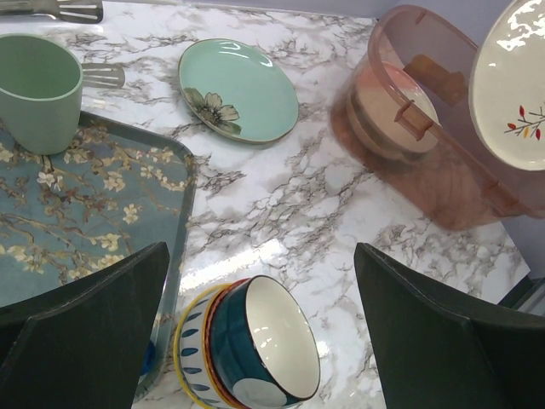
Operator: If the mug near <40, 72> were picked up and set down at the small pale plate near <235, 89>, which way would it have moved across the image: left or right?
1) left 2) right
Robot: 2
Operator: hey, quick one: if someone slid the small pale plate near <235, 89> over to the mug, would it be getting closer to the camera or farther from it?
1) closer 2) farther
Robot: 1
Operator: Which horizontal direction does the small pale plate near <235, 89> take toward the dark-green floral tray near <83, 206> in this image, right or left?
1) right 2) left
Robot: 2
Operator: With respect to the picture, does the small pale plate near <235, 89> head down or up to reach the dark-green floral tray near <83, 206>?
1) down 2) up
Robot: 1
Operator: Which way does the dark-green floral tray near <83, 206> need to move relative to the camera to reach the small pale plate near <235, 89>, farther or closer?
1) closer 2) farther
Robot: 2
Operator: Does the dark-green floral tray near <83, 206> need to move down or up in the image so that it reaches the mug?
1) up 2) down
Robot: 1
